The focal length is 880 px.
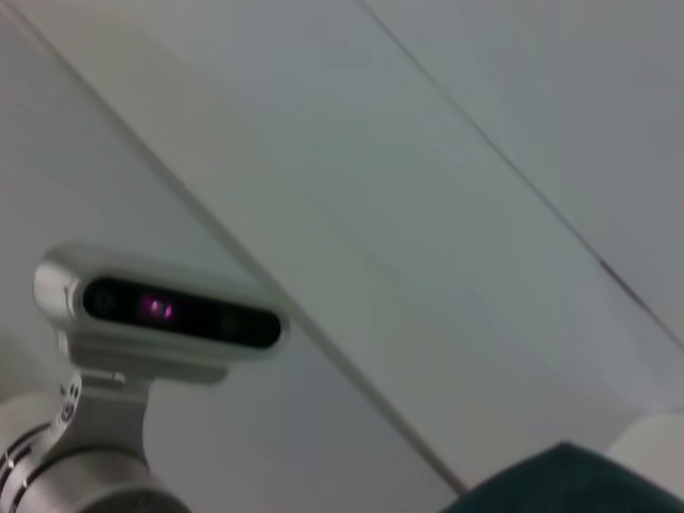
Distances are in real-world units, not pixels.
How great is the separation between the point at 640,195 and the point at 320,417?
847 mm

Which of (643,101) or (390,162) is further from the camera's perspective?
(390,162)

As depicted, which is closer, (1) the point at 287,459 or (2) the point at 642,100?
(2) the point at 642,100

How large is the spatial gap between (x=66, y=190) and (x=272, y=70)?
2.046 feet

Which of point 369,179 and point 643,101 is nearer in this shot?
point 643,101

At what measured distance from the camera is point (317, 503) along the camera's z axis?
1.316 m

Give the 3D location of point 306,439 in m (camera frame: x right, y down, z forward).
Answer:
(-0.053, 0.271, 1.313)

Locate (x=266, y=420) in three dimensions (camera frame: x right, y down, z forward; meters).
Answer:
(-0.111, 0.242, 1.313)

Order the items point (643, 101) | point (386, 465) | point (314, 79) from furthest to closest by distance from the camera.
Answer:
point (386, 465), point (314, 79), point (643, 101)

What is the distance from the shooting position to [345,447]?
4.306 ft

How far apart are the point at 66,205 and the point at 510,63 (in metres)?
0.944

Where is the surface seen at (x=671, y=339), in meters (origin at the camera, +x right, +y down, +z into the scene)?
(0.242, 0.061, 0.642)

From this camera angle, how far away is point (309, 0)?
686 mm

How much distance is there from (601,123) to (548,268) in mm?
203

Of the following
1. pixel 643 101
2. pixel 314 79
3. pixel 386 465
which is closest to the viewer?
pixel 643 101

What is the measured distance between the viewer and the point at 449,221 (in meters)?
0.777

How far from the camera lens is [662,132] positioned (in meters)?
0.486

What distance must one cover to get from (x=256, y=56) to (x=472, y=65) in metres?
0.301

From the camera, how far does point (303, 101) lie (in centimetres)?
82.1

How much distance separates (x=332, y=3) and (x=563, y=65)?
0.714 feet

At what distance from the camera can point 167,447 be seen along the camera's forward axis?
1.322 metres

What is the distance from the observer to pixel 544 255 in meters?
0.693

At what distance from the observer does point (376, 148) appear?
0.778 metres
